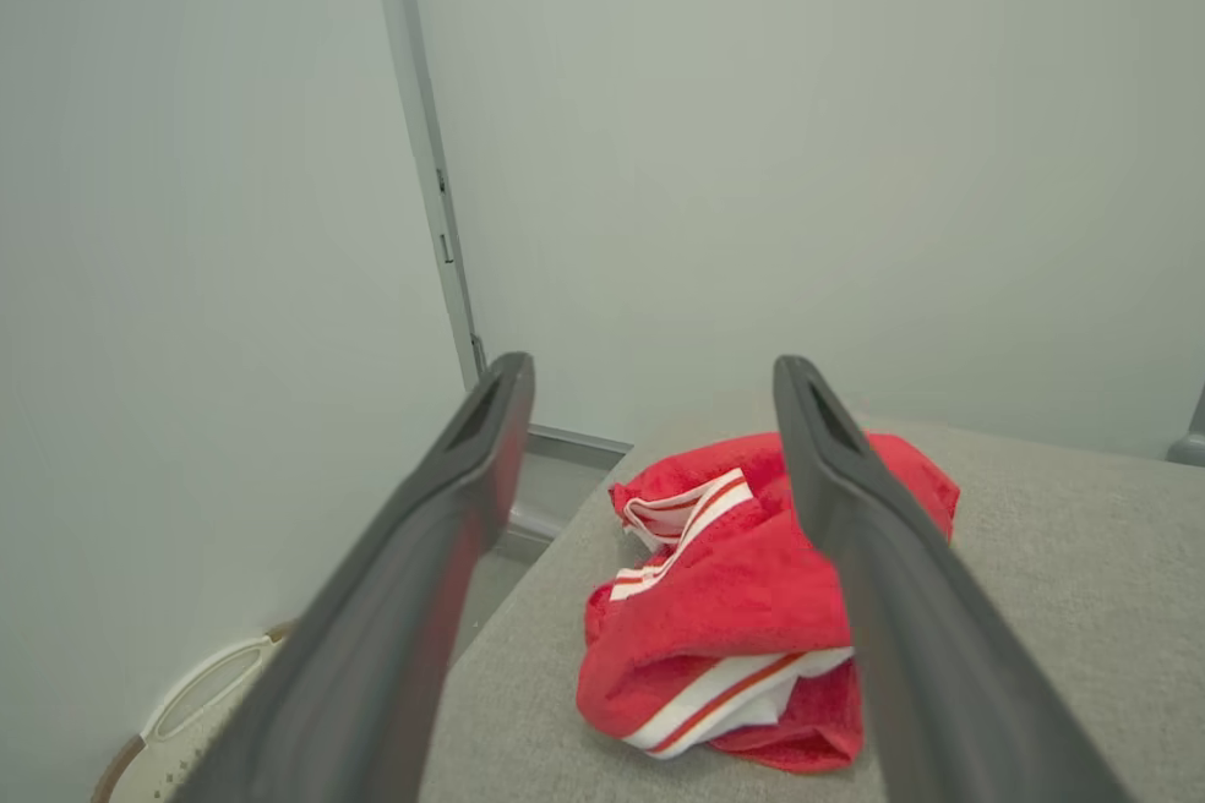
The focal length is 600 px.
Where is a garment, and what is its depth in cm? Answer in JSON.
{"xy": [725, 608], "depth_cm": 22.5}
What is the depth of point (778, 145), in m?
0.683
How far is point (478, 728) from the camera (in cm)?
27.6
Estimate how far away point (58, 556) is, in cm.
40.8
